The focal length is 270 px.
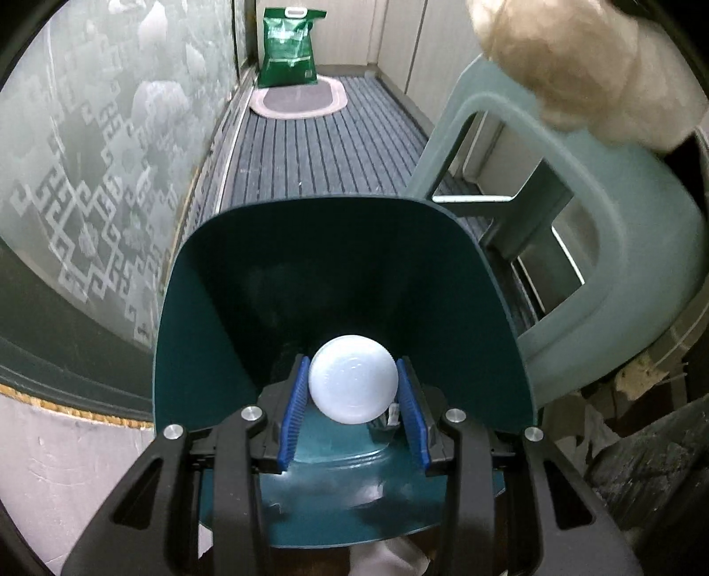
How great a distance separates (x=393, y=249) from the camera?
24.4cm

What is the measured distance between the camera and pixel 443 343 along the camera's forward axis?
24.1 centimetres

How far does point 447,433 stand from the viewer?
7.2 centimetres

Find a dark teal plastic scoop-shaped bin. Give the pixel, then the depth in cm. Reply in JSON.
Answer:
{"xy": [337, 275], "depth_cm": 27.2}

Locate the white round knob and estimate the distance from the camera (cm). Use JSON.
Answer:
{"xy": [352, 381], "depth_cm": 10.6}

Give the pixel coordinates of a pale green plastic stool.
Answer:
(621, 248)

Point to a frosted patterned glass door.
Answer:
(89, 177)

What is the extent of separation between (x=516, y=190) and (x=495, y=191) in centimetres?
8.0

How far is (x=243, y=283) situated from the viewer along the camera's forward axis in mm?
237

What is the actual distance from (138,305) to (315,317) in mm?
215

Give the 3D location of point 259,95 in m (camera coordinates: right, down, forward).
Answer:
(-0.369, -0.793, 0.833)

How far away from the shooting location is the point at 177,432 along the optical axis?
0.062 meters

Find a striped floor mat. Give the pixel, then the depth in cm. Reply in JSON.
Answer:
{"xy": [319, 151], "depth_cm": 67.4}

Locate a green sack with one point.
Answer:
[290,49]

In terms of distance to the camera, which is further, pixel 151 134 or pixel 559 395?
pixel 151 134

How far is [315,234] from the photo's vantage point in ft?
0.727

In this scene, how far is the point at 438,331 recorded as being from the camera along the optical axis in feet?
0.821

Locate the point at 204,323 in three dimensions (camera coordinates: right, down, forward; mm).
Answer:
(-118, 24, 195)

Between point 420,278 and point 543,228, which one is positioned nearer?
point 420,278

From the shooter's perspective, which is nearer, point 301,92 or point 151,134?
point 151,134

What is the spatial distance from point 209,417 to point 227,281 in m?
0.116

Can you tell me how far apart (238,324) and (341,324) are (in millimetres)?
145

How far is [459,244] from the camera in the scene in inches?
7.93
